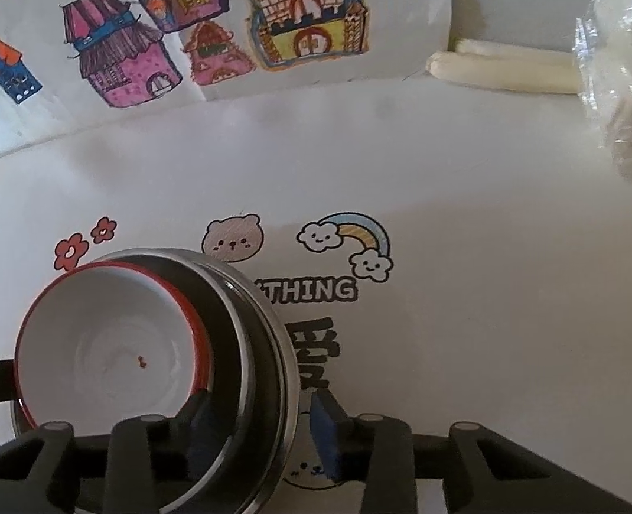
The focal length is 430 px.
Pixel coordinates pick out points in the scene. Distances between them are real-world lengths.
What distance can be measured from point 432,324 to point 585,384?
93mm

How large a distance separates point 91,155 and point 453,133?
0.282 meters

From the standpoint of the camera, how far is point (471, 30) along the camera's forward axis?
0.278 metres

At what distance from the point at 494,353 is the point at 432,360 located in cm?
3.4

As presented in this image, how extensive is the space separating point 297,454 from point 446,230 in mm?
148

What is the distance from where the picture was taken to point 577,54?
0.735ft

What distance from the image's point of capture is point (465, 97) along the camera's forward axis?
0.956 ft

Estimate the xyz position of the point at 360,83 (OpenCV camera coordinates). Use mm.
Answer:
(36, -131, 312)

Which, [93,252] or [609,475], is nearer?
[609,475]

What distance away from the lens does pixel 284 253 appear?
0.255 meters

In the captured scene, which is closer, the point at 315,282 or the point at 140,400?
the point at 140,400

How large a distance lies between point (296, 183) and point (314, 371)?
121mm

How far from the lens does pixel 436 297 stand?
230 millimetres

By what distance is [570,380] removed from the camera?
19.7cm

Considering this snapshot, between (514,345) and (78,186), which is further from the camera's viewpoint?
(78,186)

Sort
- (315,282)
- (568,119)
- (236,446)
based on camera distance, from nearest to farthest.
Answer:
(236,446)
(315,282)
(568,119)

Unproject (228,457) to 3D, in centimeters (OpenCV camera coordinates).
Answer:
(-3.1, 7.3, 14.6)

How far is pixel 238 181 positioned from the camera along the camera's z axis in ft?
0.939

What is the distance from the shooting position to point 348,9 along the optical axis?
0.266m

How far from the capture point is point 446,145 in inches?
10.83

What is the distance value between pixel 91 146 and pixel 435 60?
284mm

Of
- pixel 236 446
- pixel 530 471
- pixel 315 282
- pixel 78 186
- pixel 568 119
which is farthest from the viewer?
pixel 78 186

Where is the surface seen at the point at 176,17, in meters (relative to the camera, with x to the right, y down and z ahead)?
(-0.091, -0.169, 0.261)
